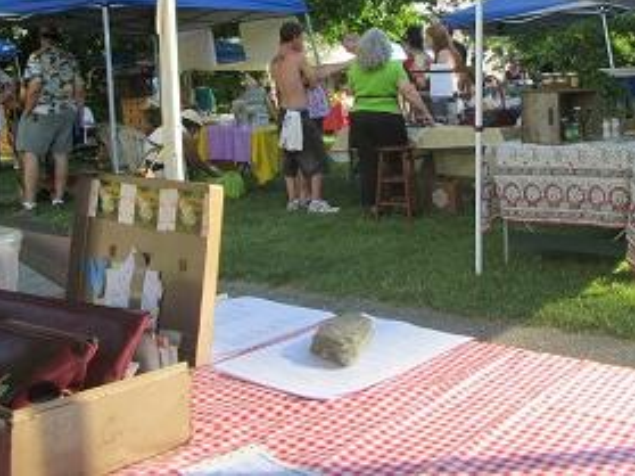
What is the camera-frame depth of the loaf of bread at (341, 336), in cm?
284.0
